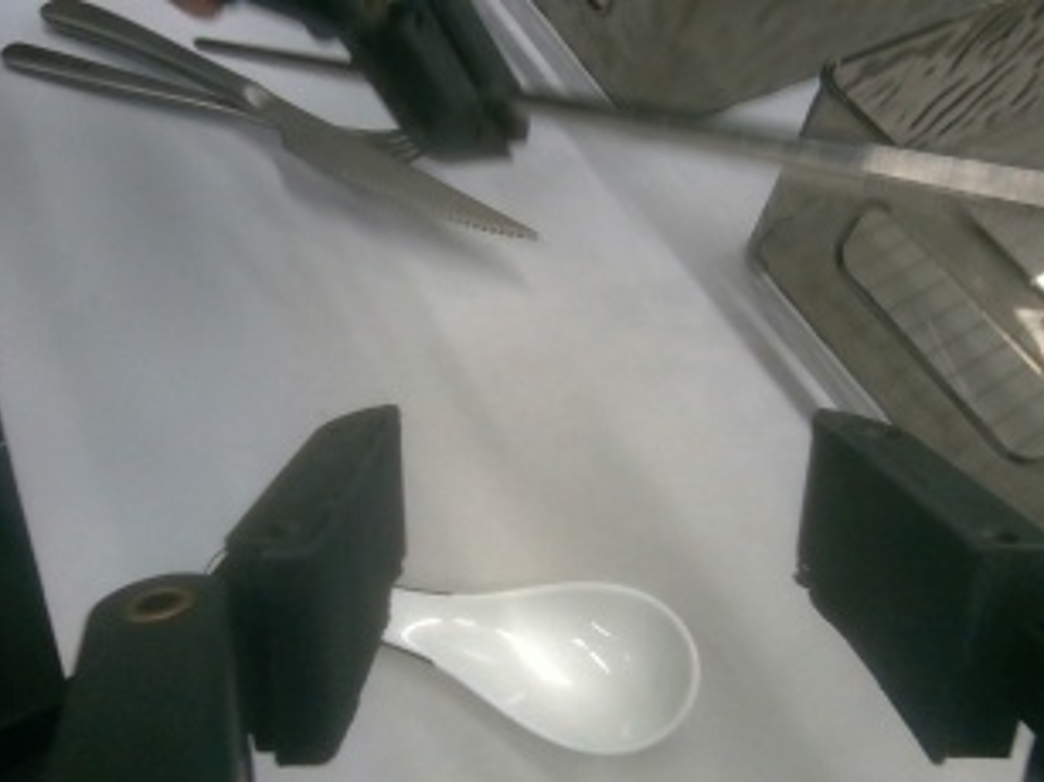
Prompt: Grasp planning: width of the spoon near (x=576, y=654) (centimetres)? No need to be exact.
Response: 4

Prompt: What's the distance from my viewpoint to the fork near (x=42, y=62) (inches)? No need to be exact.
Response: 11

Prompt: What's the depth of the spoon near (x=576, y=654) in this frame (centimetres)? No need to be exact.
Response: 19

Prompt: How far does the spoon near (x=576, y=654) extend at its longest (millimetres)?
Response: 65

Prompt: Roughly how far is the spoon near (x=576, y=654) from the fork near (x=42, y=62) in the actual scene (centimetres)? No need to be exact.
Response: 30

